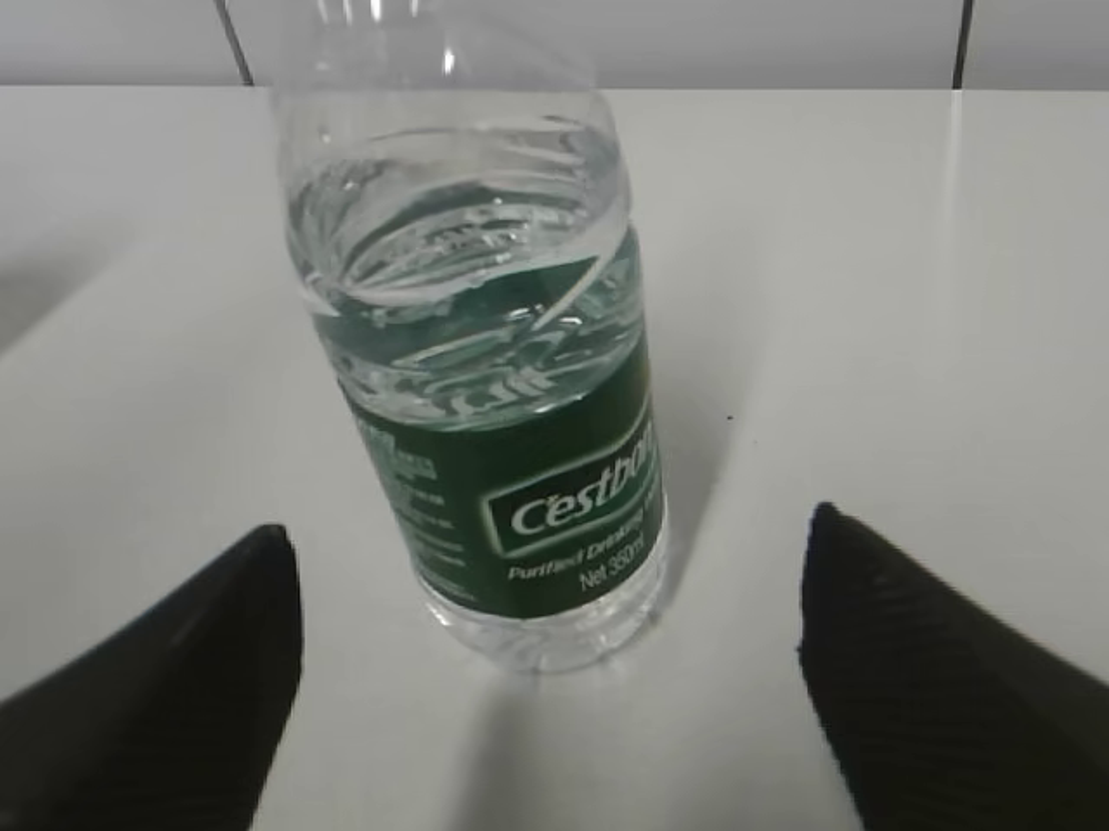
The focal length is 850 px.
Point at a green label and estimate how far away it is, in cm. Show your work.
Pixel: (525, 520)
Opposite edges: (397, 518), (659, 464)
Span in pixels = √((659 − 397)² + (518 − 464)²) = 268 px
True span ≈ 5.3 cm
Depth = focal length × true span ÷ span in pixels = 850 × 5.3 ÷ 268 = 16.8 cm
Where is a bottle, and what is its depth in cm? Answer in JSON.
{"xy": [463, 246], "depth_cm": 13.4}
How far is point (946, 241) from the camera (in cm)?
29.1
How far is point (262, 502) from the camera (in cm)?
24.4
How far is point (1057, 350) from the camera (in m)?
0.243
